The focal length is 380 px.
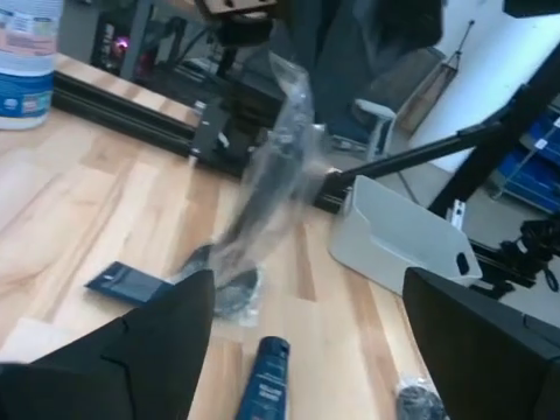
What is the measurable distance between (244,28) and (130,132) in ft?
1.223

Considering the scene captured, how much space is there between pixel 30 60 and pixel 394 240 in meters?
0.539

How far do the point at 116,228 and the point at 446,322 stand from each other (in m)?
0.369

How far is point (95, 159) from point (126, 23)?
2.204m

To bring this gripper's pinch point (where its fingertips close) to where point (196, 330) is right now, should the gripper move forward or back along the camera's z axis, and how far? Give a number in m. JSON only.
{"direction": "back", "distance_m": 0.021}

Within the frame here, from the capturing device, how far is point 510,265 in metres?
0.743

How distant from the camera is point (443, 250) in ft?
1.942

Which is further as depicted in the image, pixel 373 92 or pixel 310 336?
pixel 373 92

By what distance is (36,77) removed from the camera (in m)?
0.422

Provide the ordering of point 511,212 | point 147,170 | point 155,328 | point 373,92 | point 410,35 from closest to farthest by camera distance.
point 155,328, point 410,35, point 147,170, point 373,92, point 511,212

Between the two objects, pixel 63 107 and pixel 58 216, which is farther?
pixel 63 107

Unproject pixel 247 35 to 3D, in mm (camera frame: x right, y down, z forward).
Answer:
(-19, -103, 223)

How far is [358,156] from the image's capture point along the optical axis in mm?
2339

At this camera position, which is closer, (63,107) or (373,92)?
(63,107)

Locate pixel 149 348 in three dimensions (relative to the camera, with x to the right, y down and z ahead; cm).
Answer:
(-2.2, 2.4, 6.4)

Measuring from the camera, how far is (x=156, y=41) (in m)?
2.367

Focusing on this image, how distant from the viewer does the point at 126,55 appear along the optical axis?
1723mm

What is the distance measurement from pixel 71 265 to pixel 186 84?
233.6 centimetres

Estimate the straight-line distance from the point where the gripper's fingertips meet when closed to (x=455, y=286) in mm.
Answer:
37

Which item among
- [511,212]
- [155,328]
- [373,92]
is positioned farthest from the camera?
[511,212]

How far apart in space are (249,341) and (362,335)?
0.145 metres

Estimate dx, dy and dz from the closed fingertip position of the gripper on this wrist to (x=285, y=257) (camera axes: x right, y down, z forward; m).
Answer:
(-0.004, 0.040, 0.369)

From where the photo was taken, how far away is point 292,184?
0.138m

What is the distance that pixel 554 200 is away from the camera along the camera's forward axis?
4547 millimetres

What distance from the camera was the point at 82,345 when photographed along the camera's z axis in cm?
6.2

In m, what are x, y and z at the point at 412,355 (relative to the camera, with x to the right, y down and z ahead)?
(0.154, 0.169, 0.436)

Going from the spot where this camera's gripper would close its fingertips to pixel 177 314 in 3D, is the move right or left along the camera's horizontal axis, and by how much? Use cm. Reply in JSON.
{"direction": "left", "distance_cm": 3.1}
